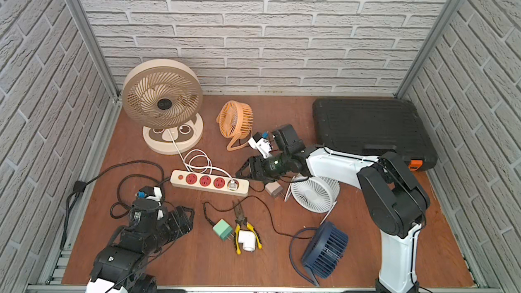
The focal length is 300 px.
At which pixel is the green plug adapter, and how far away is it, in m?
(222, 228), 0.859 m
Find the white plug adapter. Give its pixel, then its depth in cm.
(247, 238), 84.2 cm
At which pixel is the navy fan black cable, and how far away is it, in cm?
(308, 227), 88.6 cm
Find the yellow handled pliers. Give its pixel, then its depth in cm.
(241, 222), 88.6 cm
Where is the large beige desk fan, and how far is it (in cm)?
(164, 97), 87.3 cm
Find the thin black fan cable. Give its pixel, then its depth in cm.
(212, 223), 87.8 cm
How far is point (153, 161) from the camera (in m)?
1.028
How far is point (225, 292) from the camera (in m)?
0.788
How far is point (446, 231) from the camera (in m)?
0.886
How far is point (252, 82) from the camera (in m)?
1.226
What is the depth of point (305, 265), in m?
0.740
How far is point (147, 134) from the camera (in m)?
1.066
